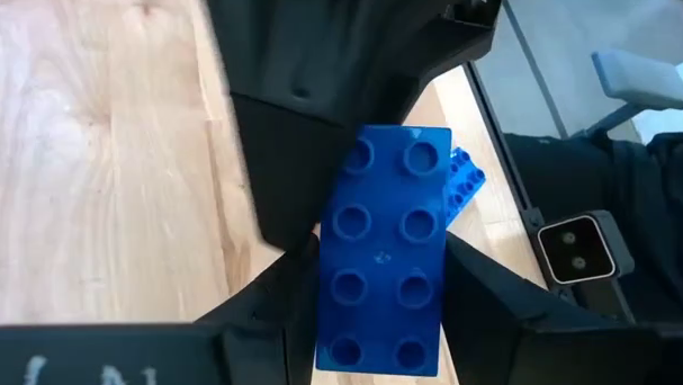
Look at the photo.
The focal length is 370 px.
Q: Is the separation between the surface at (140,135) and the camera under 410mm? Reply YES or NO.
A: YES
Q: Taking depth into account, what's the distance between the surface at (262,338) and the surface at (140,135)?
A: 174mm
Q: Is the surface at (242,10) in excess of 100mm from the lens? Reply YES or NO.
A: NO
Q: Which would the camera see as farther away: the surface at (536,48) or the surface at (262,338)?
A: the surface at (536,48)
